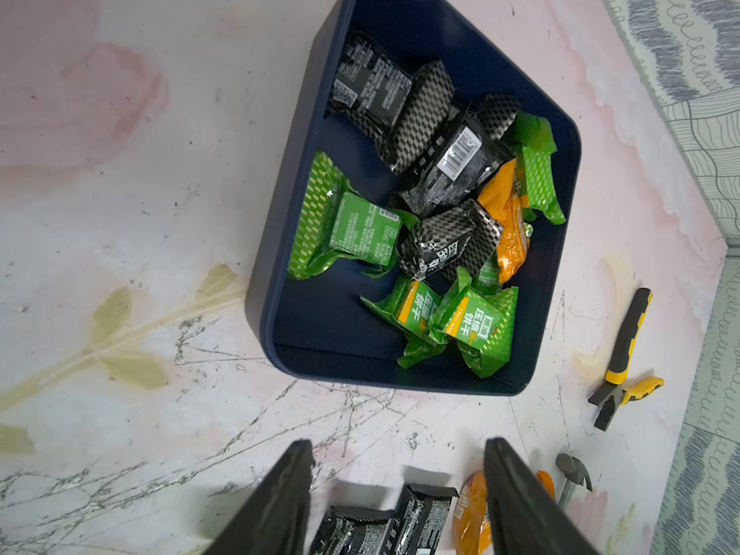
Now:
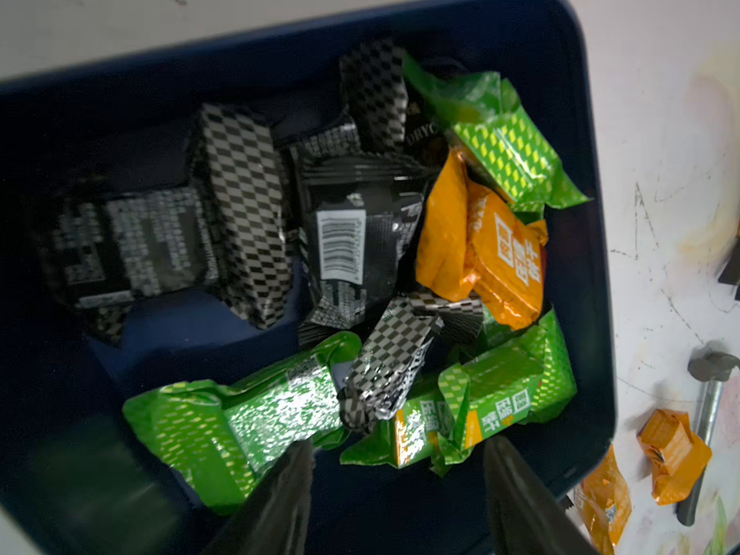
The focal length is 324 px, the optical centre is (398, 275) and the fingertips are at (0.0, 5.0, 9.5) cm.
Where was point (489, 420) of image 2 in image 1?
[467, 321]
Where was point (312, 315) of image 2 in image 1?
[405, 192]
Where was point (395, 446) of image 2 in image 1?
[403, 307]
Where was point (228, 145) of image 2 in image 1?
[438, 80]
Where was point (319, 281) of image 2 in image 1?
[431, 169]
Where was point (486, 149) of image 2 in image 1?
[531, 168]
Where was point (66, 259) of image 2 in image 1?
[346, 60]
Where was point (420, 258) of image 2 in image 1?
[486, 189]
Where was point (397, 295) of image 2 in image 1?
[464, 201]
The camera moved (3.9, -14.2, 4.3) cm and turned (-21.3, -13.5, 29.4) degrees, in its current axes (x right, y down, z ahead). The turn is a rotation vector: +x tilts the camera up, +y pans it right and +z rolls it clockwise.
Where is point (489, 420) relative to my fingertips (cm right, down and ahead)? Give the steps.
Same point in image 1: (467, 321)
Lens distortion: small
Without the rotation = (467, 321) rotated by (21.3, 13.5, -29.4) degrees = (538, 135)
Parallax in y = 135 − 420 = -285 px
Pixels from centre = 135 − 275 = -140 px
Depth = (focal length × move down − pixels from centre × move ahead) / parallax = (324 × (-14.2) − (-140) × 4.3) / (-285) = (-4600.8 − (-602)) / (-285) = -3998.8 / (-285) = 14.0 cm
Right of the camera ≈ 3.9 cm
Down from the camera ≈ 5.9 cm
Offset = (right, down, depth) − fingertips = (3.9, 5.9, 14.0) − (0.0, 5.0, 9.5) = (3.9, 0.9, 4.5) cm
Is that point where the fingertips would close? no
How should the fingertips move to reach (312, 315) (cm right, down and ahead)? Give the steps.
Same point in image 1: (405, 192)
Lens distortion: small
Without the rotation = (405, 192) rotated by (21.3, 13.5, -29.4) degrees = (403, 33)
Parallax in y = 33 − 315 = -282 px
Pixels from centre = 33 − 275 = -242 px
Depth = (focal length × move down − pixels from centre × move ahead) / parallax = (324 × (-14.2) − (-242) × 4.3) / (-282) = (-4600.8 − (-1040.6)) / (-282) = -3560.2 / (-282) = 12.6 cm
Right of the camera ≈ -3.4 cm
Down from the camera ≈ 1.4 cm
Offset = (right, down, depth) − fingertips = (-3.4, 1.4, 12.6) − (0.0, 5.0, 9.5) = (-3.4, -3.6, 3.1) cm
Is that point where the fingertips would close? no
